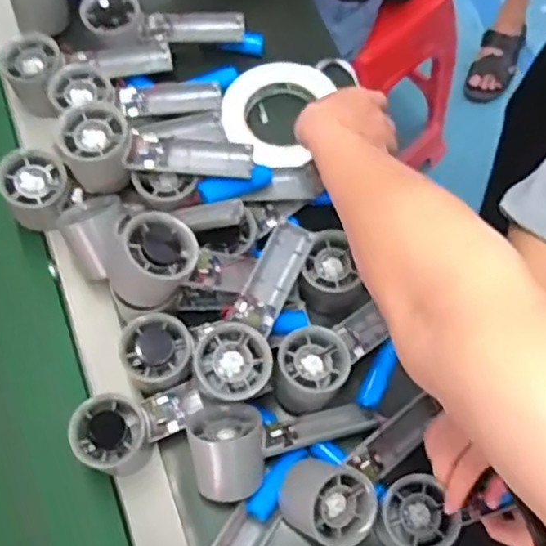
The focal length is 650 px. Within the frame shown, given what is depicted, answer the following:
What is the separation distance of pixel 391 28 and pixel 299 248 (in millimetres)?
695

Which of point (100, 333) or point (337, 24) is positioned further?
point (337, 24)

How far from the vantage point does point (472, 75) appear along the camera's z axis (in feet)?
5.290

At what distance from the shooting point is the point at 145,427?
507 mm

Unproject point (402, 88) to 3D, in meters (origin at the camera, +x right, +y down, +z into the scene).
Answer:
(0.296, -0.416, 1.508)

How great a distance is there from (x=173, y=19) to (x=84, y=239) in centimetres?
28.3

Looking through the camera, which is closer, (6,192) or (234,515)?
(234,515)

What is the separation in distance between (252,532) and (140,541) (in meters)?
0.096

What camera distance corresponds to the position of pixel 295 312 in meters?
0.560

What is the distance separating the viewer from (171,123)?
65.5cm

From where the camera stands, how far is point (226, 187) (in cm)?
56.3

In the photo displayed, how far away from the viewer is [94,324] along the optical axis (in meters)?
0.598

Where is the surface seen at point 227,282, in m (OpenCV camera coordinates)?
(-0.038, 0.009, 0.555)

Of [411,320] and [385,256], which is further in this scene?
[385,256]

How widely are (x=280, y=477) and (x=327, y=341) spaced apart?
0.374ft

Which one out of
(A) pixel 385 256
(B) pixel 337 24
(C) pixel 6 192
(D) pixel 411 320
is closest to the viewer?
(D) pixel 411 320

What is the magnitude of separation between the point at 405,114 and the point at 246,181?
3.457ft

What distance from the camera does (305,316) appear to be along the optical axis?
555 mm

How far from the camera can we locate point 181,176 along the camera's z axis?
22.60 inches

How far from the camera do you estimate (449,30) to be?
48.15 inches

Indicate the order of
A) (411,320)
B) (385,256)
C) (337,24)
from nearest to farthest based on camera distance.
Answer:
(411,320)
(385,256)
(337,24)

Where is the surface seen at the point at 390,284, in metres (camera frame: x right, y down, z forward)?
(0.058, 0.007, 0.323)

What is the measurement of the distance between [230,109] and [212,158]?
111mm
